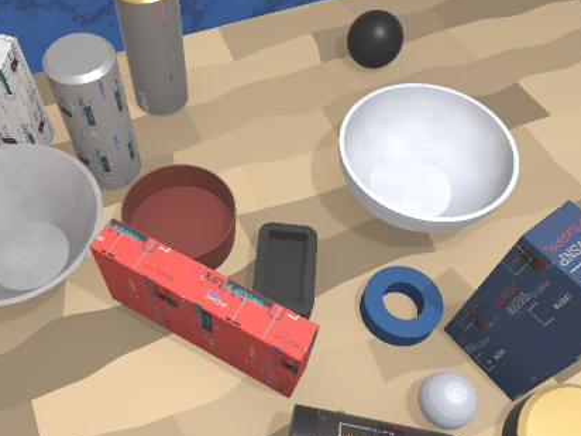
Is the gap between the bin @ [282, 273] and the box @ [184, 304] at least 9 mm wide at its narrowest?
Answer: yes
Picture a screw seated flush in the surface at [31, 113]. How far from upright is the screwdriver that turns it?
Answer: 90 deg
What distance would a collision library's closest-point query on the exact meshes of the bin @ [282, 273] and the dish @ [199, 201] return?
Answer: 20 mm
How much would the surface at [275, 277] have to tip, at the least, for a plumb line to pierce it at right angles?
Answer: 0 deg
